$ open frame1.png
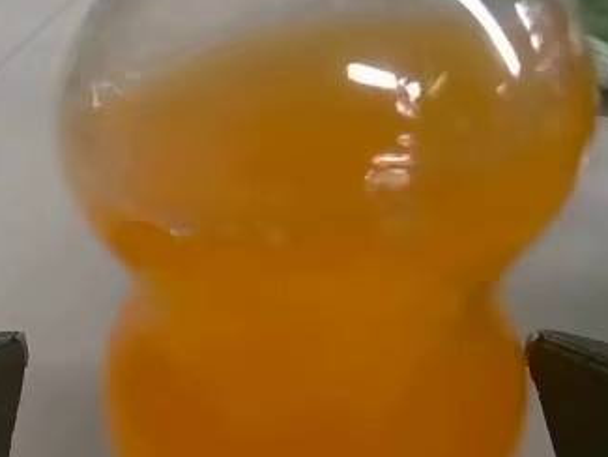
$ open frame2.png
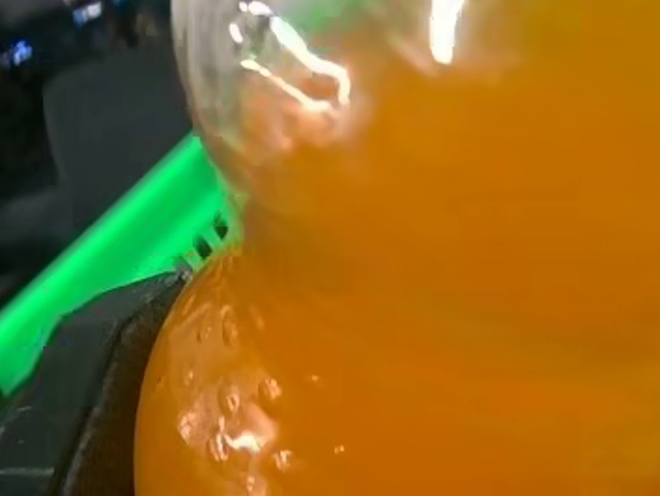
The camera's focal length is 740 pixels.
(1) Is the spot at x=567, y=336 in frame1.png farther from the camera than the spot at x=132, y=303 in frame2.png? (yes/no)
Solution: Yes.
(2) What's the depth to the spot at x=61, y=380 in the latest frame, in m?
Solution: 0.067 meters.
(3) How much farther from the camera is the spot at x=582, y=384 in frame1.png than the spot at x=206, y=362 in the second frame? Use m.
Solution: 0.024 meters.
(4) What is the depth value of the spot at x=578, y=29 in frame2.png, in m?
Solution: 0.064 meters.
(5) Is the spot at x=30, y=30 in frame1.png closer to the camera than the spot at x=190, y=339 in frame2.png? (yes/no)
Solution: No.
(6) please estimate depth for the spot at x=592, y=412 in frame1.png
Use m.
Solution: 0.088 meters.
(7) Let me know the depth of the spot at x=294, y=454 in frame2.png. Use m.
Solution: 0.060 meters.
